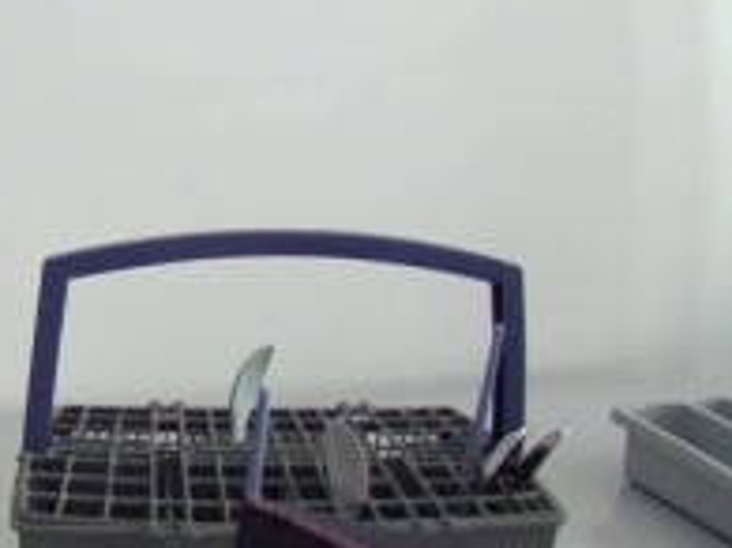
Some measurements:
* **viewer distance to pixel (x=178, y=223):** 80 cm
* **estimated depth of pixel (x=711, y=373):** 121 cm
* **sensor-to-pixel (x=478, y=335) distance:** 99 cm
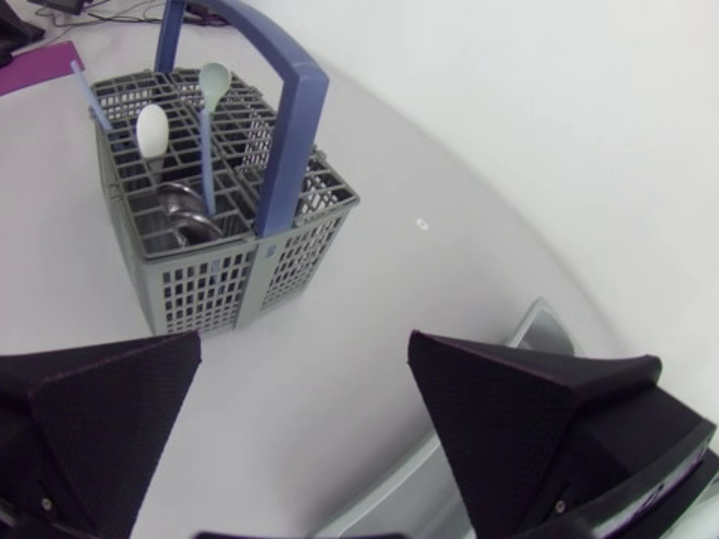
* **viewer distance to the pale green spoon at (x=211, y=80):** 20 cm
* **estimated depth of the white spoon at (x=152, y=128):** 17 cm
* **sensor-to-pixel (x=184, y=184) distance:** 17 cm
